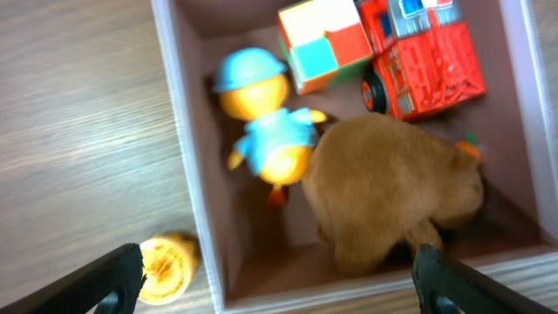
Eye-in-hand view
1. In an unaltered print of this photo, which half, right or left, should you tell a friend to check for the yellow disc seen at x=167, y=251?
left
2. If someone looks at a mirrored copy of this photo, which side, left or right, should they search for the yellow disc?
right
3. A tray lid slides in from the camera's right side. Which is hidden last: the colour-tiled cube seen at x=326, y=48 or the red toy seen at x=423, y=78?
the colour-tiled cube
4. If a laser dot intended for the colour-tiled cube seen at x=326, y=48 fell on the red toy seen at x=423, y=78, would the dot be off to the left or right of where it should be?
right
